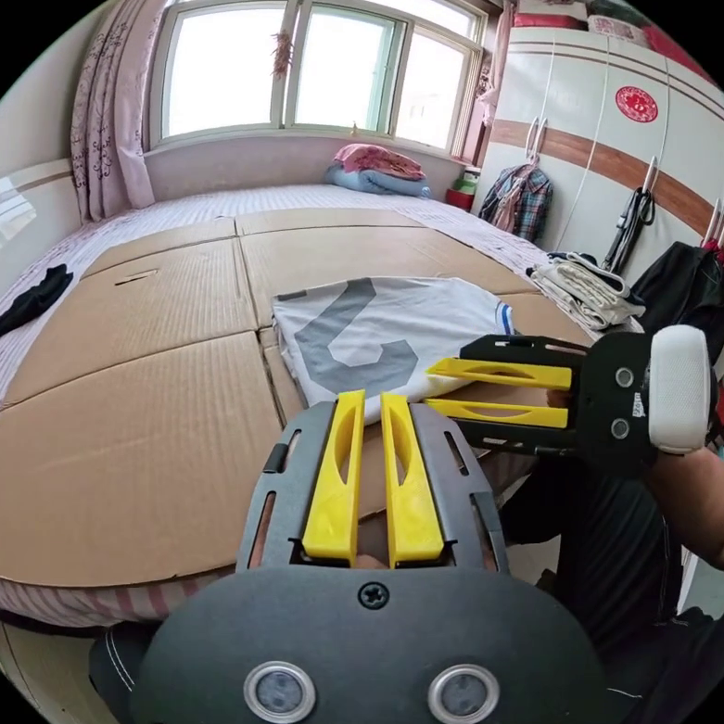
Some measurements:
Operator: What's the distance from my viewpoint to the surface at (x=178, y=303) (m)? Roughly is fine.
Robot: Approx. 0.44 meters.
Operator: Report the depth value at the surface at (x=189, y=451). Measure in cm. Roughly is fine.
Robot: Approx. 23 centimeters.
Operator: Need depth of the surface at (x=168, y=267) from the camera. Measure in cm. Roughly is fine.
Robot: Approx. 58 centimeters.
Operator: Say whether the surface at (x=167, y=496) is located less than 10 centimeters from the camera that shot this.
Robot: No.
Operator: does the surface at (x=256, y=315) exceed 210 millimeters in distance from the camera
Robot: Yes.
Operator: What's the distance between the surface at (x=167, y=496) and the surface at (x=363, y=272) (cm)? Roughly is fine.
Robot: Approx. 56 centimeters.
